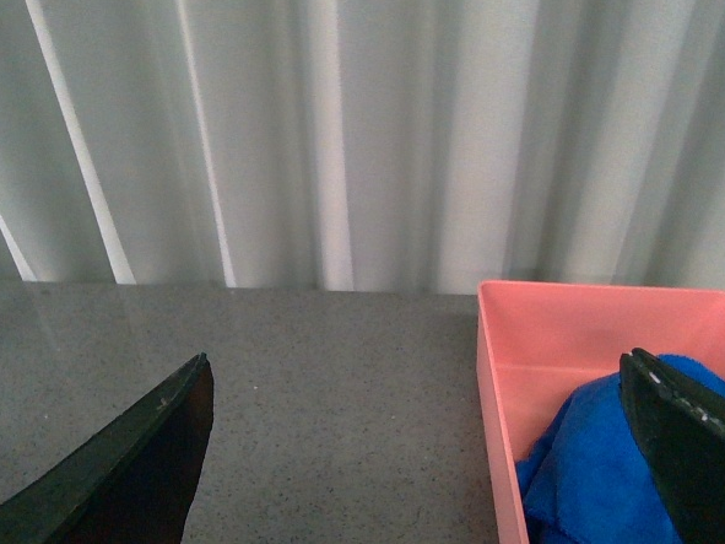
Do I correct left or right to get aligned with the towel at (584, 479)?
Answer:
right
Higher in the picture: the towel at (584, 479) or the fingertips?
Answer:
the fingertips
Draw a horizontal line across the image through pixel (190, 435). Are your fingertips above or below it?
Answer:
above
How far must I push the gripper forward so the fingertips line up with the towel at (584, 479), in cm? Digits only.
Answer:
13.5
